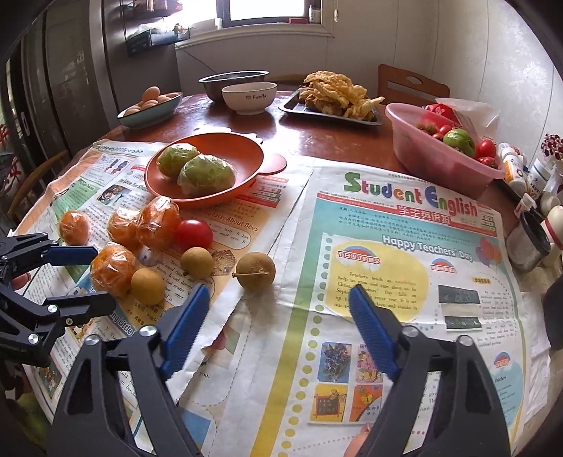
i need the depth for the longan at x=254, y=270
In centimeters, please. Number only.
13.2

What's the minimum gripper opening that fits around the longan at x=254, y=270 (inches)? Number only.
1.0

